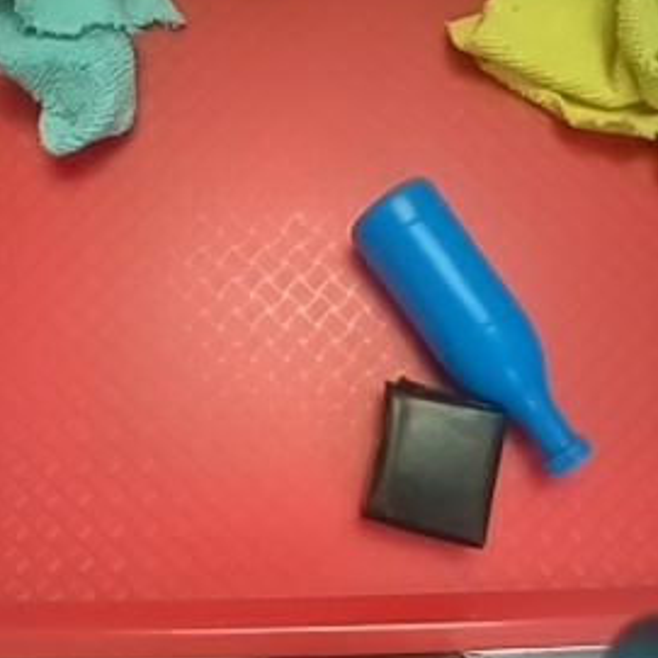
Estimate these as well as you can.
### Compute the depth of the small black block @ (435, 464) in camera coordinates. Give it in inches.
approximately 10.4 in

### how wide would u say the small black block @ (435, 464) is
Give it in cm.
approximately 4.0 cm

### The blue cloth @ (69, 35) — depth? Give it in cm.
approximately 26.4 cm

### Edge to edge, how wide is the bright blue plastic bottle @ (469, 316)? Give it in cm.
approximately 3.4 cm

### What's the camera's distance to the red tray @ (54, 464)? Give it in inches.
approximately 11.1 in

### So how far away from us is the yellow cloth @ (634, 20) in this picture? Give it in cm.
approximately 27.2 cm

